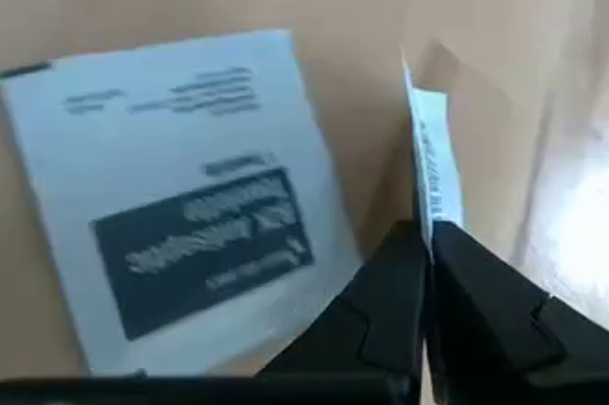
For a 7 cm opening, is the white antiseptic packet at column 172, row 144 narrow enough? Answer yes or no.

yes

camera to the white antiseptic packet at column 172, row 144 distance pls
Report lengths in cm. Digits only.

10.6

